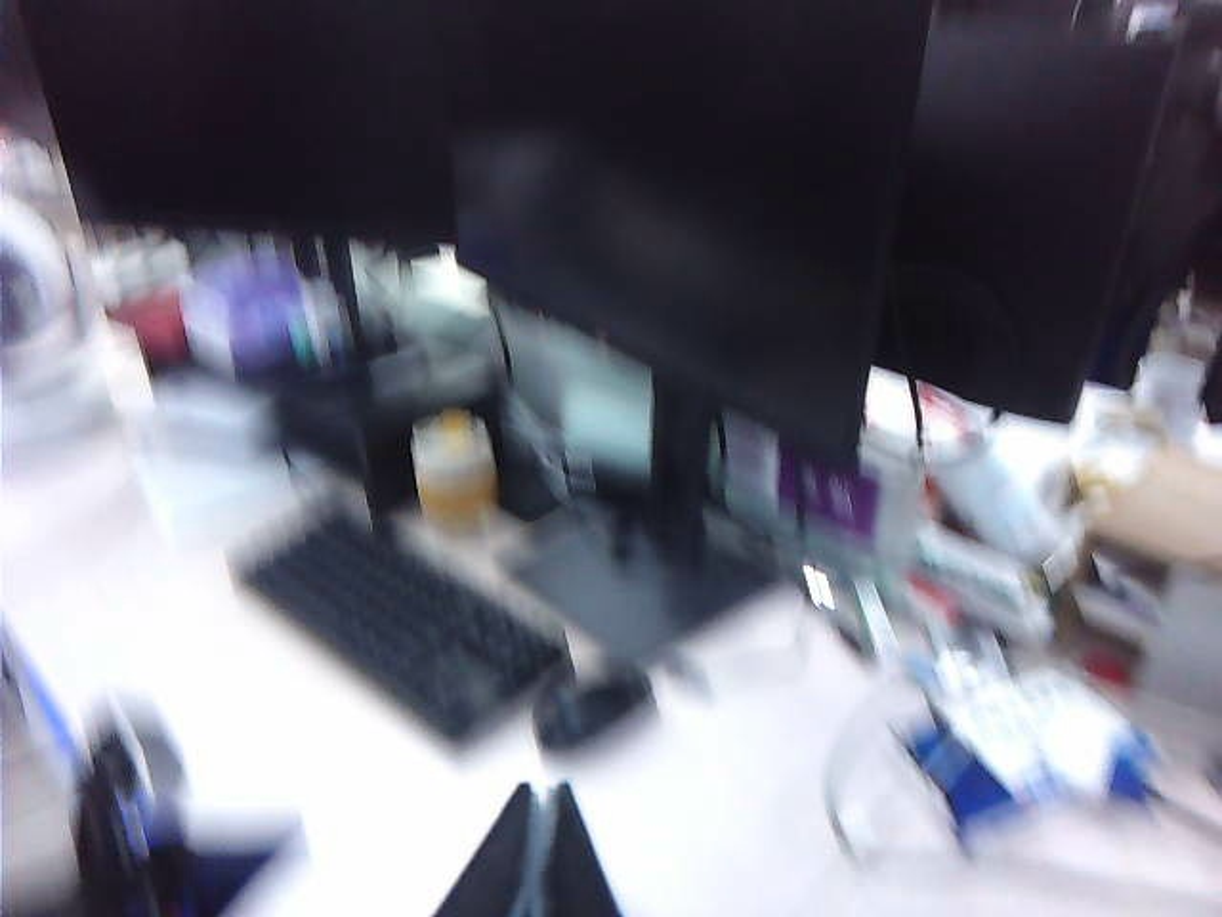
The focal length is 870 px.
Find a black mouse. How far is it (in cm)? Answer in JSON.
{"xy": [575, 707], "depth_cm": 71.0}
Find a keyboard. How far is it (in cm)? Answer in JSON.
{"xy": [434, 640], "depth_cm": 78.1}
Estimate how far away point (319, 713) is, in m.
0.751
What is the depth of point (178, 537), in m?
0.987
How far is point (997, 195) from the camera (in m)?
0.734
